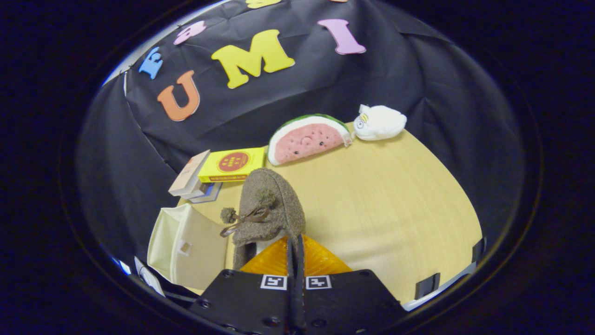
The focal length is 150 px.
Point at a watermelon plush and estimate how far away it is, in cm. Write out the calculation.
Location: (309, 138)
Edges: (268, 148), (344, 126)
Size in the image = √((344 − 268)² + (148 − 126)²) = 79 px
Physical size ≈ 28.5 cm
Depth = focal length × physical size / size in the image = 150 × 28.5 / 79 = 54.1 cm
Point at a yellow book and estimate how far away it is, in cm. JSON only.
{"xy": [232, 164], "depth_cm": 54.9}
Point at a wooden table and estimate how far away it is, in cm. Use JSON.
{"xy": [381, 209], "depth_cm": 31.9}
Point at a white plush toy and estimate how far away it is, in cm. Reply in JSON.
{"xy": [379, 122], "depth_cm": 45.2}
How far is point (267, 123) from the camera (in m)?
0.761
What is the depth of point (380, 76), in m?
0.574
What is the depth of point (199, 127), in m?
0.710
